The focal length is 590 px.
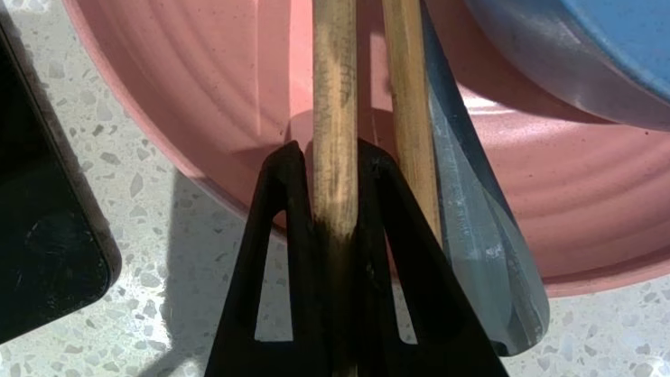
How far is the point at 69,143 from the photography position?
0.144 metres

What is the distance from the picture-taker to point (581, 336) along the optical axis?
0.159m

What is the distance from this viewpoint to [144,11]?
13.3cm

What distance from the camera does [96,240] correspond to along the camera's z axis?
140 mm

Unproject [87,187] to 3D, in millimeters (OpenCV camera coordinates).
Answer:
(-64, 0, 145)

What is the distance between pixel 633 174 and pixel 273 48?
0.092 meters

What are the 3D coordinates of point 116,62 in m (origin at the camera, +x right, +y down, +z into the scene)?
(-0.046, -0.027, 0.119)

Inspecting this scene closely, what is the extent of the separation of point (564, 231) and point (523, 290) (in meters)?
0.028

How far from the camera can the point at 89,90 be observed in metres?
0.144

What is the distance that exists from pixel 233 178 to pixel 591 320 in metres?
0.101

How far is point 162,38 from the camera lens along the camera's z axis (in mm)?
134

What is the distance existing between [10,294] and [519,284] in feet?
0.392

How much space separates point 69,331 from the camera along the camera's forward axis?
0.147 metres

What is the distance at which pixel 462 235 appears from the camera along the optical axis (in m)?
0.122

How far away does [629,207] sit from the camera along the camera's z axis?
5.65 inches

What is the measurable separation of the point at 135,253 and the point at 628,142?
12.6cm

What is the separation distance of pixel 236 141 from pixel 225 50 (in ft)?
0.076

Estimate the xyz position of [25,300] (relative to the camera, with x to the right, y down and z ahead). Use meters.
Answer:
(-0.078, 0.028, 0.139)
